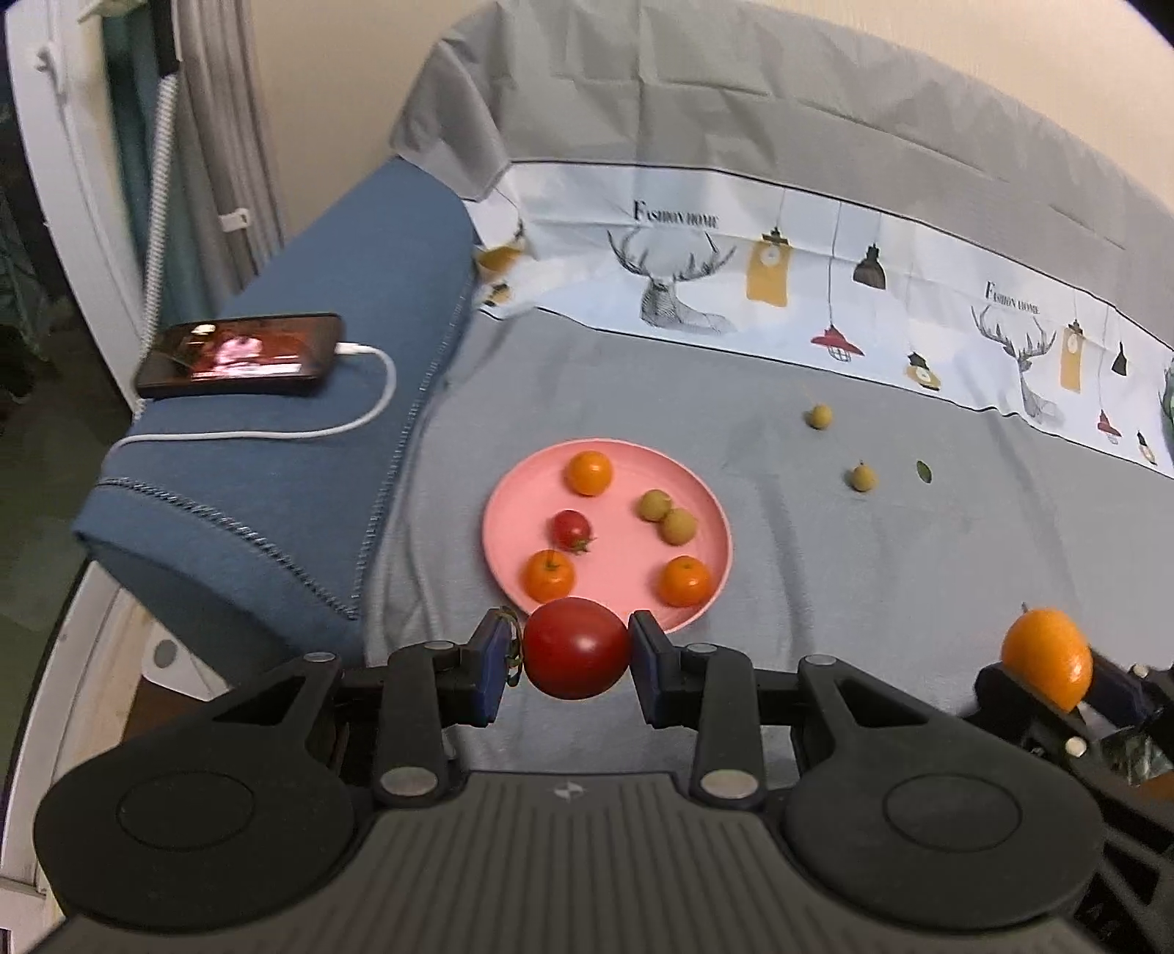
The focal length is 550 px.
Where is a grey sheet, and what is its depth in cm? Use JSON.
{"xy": [907, 581], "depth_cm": 43.9}
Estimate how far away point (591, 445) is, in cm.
49.8
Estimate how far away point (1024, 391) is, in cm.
63.6
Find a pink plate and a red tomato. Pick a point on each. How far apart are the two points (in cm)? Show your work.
Pink plate: at (617, 574), depth ≈ 43.2 cm
Red tomato: at (569, 525), depth ≈ 43.3 cm
Offset in the image plane ≈ 5.6 cm
Depth offset = 43.3 - 43.2 = 0.1 cm
Distance = sqrt(offset in the image plane^2 + depth offset^2) = sqrt(5.6^2 + 0.1^2) = 5.6 cm
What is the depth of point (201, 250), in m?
0.674
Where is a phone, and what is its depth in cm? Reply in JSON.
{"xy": [266, 352], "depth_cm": 33.2}
